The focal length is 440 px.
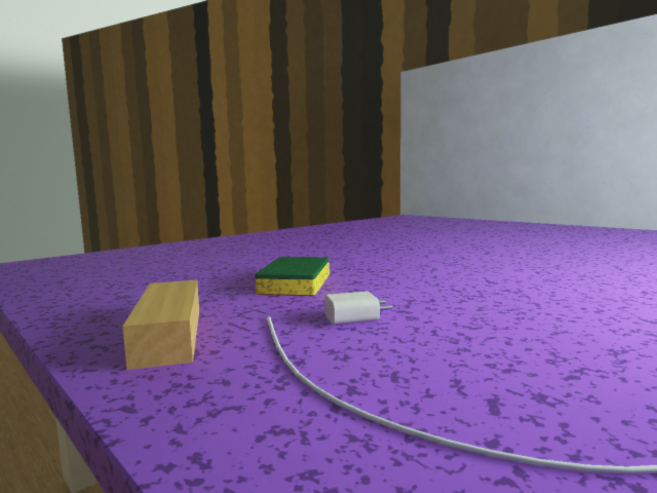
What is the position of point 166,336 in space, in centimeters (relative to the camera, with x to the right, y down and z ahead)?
(-11.5, 6.4, 31.5)

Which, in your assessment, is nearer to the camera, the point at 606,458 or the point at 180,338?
the point at 606,458

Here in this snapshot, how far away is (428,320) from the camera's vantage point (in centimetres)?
40.3

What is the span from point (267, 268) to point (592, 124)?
2.984ft

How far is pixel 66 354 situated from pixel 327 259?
318mm

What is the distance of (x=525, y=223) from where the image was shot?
114.8cm

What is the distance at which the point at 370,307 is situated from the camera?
15.56 inches

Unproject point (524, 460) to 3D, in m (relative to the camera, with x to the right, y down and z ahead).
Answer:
(0.089, 0.097, 0.202)

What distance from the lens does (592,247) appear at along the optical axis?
77.4 cm

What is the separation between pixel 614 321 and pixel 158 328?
1.242 ft

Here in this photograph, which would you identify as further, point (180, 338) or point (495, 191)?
point (495, 191)

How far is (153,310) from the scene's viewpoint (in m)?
0.341

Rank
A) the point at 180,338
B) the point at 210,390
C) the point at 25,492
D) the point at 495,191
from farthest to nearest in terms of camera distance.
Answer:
the point at 25,492, the point at 495,191, the point at 180,338, the point at 210,390

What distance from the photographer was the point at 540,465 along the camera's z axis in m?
0.200

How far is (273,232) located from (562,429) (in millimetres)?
879

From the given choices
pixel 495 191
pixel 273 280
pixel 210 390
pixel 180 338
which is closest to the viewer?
pixel 210 390

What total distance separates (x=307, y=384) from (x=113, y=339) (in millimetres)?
190

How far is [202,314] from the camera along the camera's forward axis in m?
0.434

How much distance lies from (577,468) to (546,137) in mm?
1079

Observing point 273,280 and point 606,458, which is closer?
point 606,458

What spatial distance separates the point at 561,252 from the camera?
0.731 metres

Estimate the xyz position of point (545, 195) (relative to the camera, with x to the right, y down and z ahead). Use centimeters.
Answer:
(55.2, -12.9, 113.0)

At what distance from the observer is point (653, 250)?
73.3 cm
